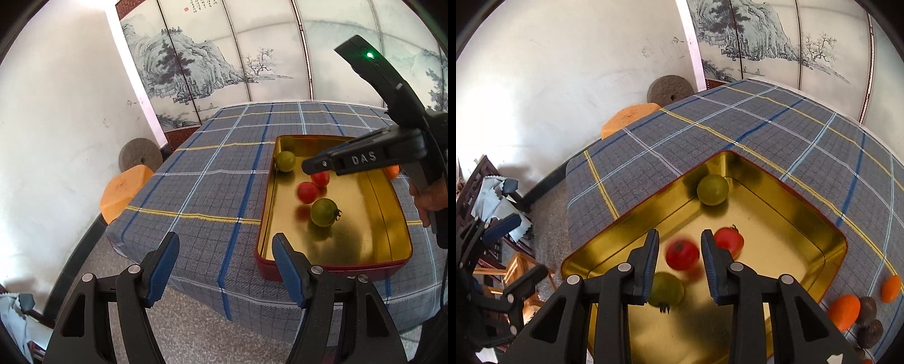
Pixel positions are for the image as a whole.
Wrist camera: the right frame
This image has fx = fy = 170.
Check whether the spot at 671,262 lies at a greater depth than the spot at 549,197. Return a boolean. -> False
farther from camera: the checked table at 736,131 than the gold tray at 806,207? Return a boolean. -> True
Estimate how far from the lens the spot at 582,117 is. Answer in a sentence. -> That's 124.2 cm.
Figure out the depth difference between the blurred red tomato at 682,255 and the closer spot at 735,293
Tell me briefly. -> 6.5 cm.
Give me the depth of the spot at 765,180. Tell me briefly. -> 16.6 cm, roughly.
